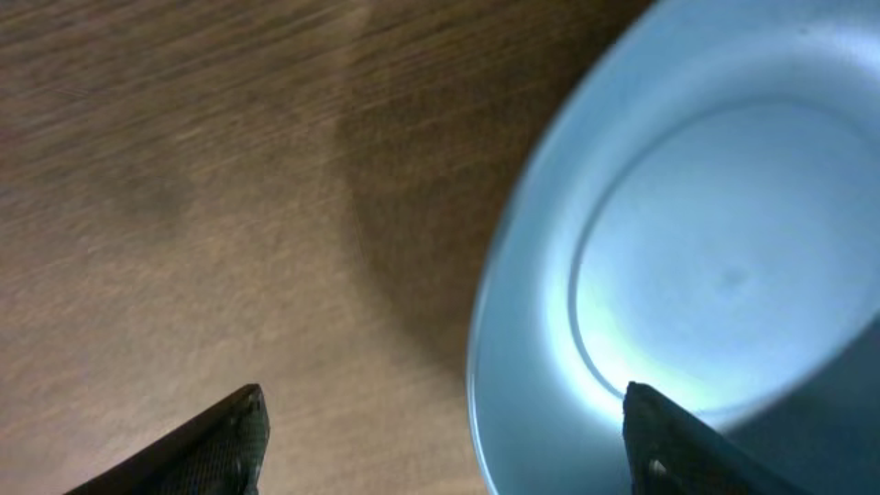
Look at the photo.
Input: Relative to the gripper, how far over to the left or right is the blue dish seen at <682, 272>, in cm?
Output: Right: 8.3 cm
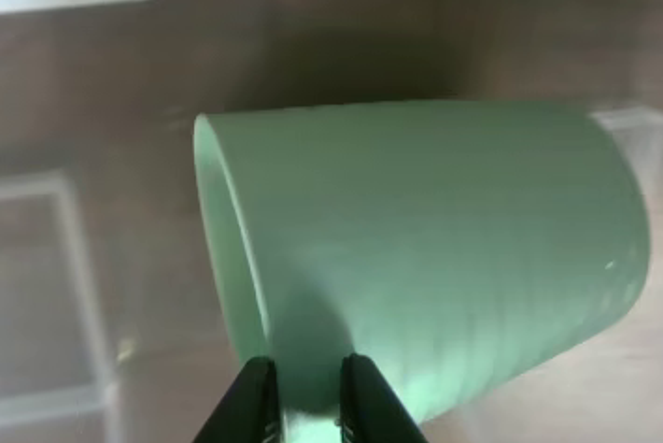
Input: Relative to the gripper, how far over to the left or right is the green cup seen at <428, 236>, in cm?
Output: Right: 2.1 cm
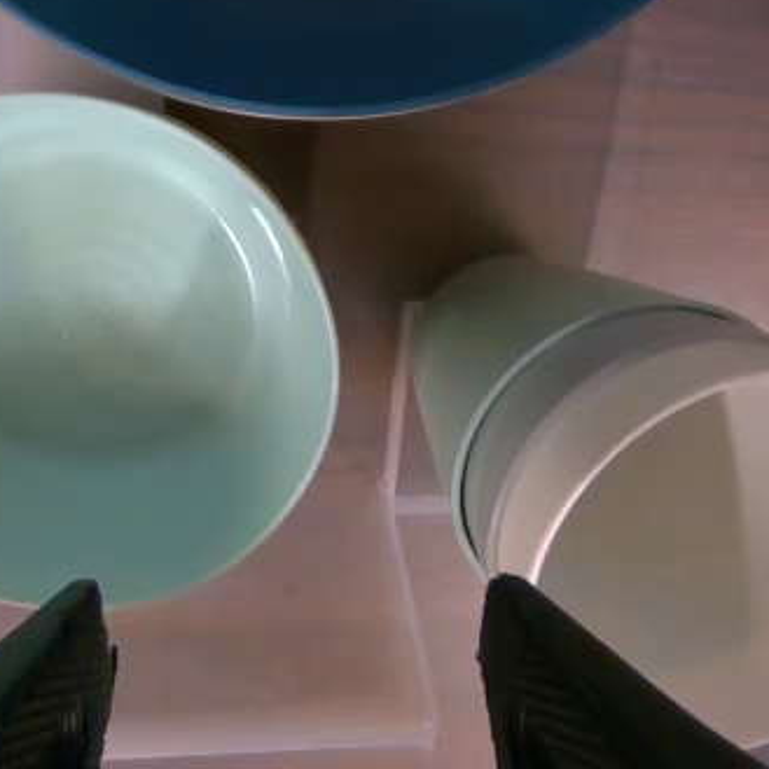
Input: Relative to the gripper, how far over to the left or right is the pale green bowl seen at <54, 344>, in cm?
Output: Left: 7.7 cm
